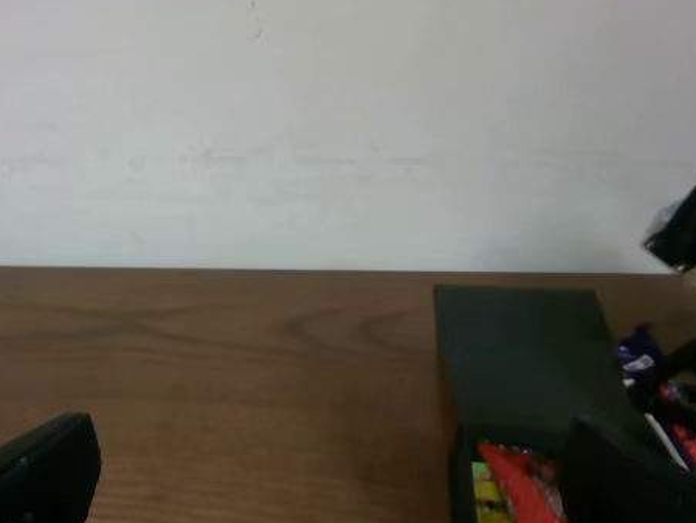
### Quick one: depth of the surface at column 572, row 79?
21.8 inches

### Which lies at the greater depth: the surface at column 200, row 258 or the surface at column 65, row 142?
the surface at column 200, row 258

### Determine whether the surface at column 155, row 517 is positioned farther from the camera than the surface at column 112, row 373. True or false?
false

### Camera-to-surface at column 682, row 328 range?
23.7 inches

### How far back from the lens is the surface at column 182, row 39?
21.2 inches

